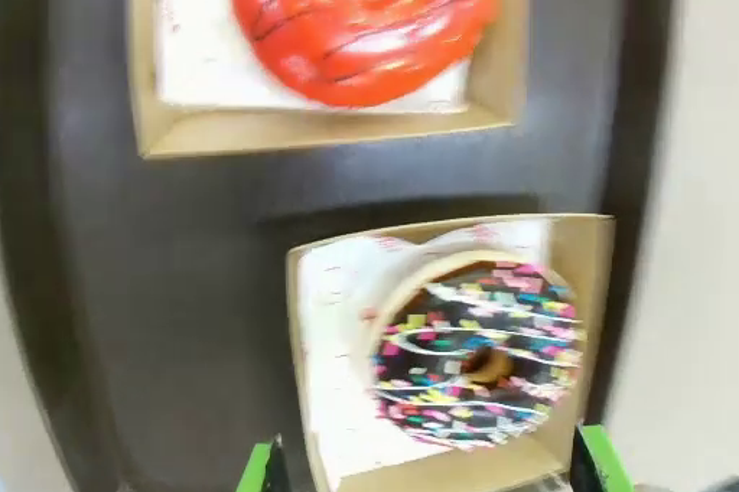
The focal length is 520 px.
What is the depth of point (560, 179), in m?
0.249
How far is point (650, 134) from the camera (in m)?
0.226
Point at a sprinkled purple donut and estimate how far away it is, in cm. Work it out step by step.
Position in the image: (500, 313)
Edge pixels: (377, 387), (581, 324)
Size in the image = √((581 - 377)² + (387 - 324)²) = 214 px
Real size ≈ 9.5 cm
Distance from the camera = focal length × real size / size in the image = 520 × 9.5 / 214 = 23.1 cm
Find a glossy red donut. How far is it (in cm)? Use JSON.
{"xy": [342, 48], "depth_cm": 15.7}
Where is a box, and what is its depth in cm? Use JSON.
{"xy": [169, 133], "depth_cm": 17.1}
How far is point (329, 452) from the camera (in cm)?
25.9
